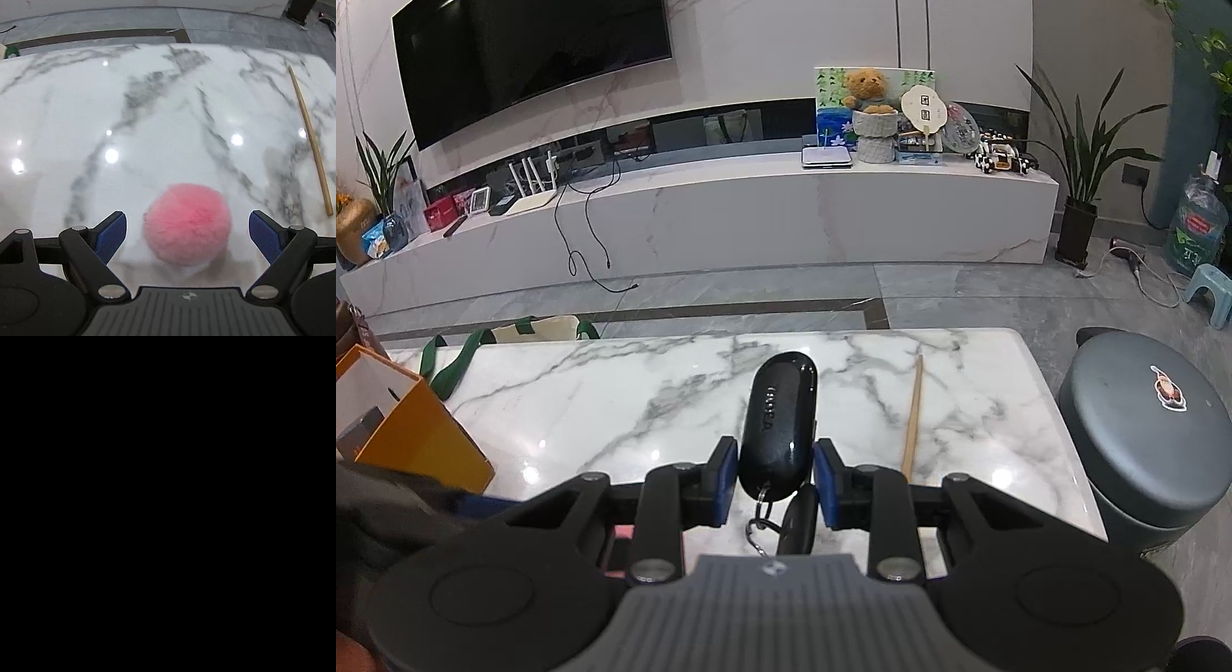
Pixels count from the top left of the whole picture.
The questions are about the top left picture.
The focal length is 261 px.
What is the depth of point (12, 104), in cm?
23.0
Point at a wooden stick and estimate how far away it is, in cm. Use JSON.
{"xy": [310, 137], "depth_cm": 28.9}
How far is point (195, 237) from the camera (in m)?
0.162
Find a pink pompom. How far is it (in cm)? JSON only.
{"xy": [187, 227], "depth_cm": 16.3}
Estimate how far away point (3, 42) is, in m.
0.808
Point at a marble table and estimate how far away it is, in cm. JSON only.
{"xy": [153, 116], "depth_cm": 25.8}
